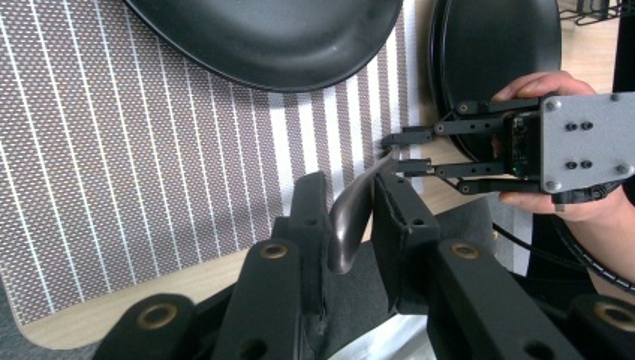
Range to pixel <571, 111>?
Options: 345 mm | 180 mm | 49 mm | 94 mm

180 mm

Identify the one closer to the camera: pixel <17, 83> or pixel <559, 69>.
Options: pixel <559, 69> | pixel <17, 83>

pixel <17, 83>

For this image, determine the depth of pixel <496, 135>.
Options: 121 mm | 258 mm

258 mm

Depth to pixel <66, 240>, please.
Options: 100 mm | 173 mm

173 mm

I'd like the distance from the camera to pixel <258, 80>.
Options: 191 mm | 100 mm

191 mm

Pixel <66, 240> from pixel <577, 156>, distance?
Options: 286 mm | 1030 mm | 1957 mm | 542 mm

286 mm

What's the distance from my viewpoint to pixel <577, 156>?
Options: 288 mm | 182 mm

182 mm

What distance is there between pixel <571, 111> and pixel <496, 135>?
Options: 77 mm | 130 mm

77 mm

